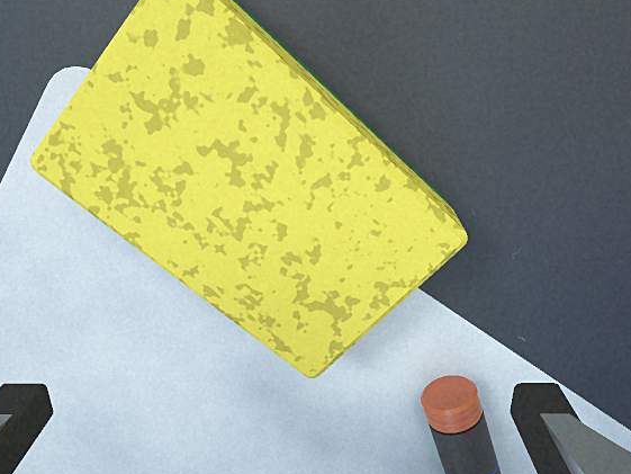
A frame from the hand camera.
Operator: Estimate depth: the sponge at (246, 176). [millimetres] Leave out the unit.
Robot: 129
Operator: the depth at the marker at (465, 446) in millimetres? Leave out the unit.
Robot: 168
Operator: Which of the two, point (56, 459) or point (196, 218), is further from the camera?
Robot: point (56, 459)
Operator: Need depth of point (187, 77) from the camera. [millimetres] Leave out the unit.
Robot: 121
Operator: What distance is there between the sponge at (246, 176) and the marker at (465, 446) in millimetres? Leave out the unit.
Robot: 111
